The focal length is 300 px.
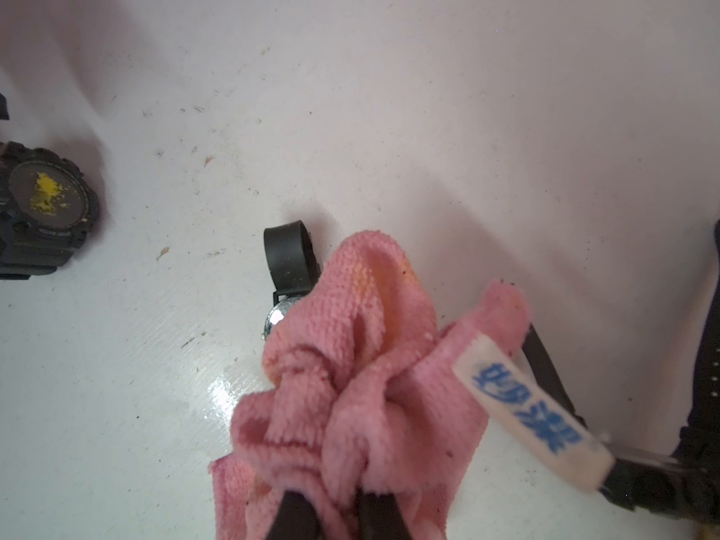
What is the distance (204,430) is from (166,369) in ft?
0.134

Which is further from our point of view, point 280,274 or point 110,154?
point 110,154

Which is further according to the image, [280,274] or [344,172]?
[344,172]

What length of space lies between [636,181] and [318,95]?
0.193m

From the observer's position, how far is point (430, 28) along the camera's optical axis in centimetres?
19.4

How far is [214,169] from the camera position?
0.188 m

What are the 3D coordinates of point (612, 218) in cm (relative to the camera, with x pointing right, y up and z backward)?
(14.3, 2.8, -18.1)

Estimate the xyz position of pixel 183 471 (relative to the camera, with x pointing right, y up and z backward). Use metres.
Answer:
(-0.104, -0.111, -0.172)

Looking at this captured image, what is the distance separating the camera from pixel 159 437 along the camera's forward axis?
17.4 cm

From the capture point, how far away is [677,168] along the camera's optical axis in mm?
184

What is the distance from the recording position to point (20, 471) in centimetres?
17.4

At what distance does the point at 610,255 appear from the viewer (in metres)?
0.179

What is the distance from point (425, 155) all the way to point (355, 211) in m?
0.053

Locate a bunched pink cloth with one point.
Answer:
(369, 365)

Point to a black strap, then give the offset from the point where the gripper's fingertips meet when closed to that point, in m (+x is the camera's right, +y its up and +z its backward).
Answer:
(290,257), offset (-0.033, 0.057, -0.065)

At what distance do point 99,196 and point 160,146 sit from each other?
2.01 inches

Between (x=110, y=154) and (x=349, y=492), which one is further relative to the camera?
(x=110, y=154)

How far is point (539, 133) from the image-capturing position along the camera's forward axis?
0.612 feet

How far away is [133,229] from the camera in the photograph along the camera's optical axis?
186 mm
